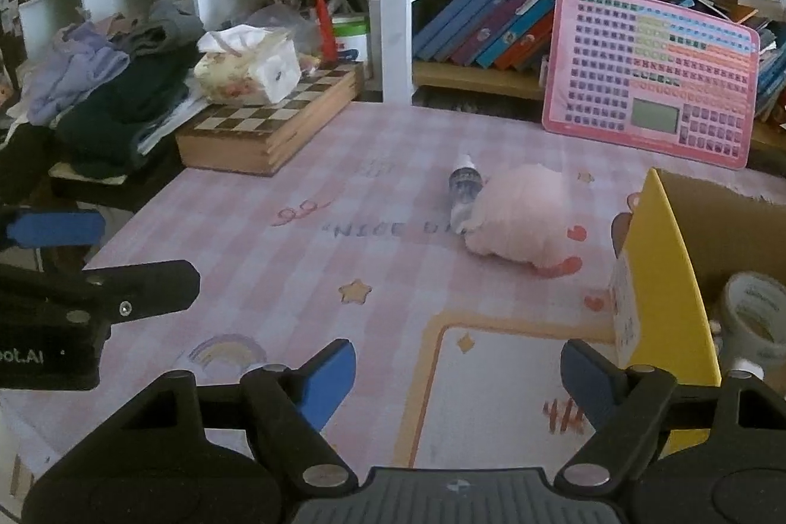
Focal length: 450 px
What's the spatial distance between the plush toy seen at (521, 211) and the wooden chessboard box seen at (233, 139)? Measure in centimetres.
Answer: 33.7 cm.
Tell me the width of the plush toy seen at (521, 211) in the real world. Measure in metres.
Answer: 0.075 m.
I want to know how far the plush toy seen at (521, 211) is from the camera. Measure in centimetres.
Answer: 33.7 cm.
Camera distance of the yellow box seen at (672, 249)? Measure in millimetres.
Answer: 230 mm.
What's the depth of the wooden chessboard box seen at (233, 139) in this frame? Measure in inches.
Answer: 17.9 in.
